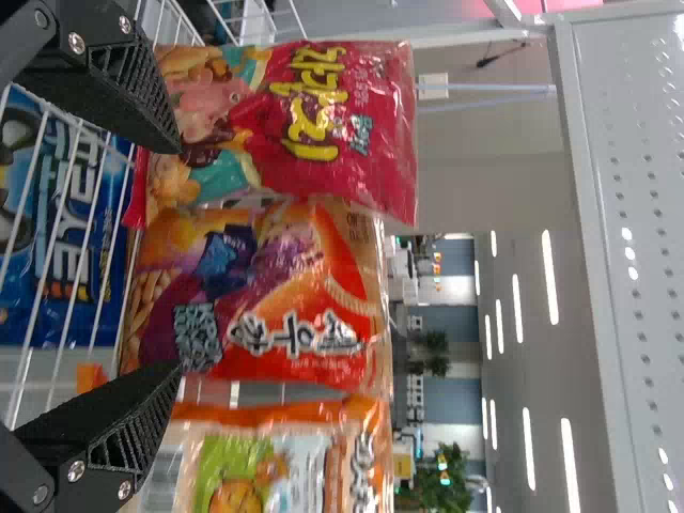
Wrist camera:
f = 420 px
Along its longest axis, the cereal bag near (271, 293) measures 18 cm.
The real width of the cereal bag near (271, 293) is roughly 12 cm.
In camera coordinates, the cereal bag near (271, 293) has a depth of 29 cm.
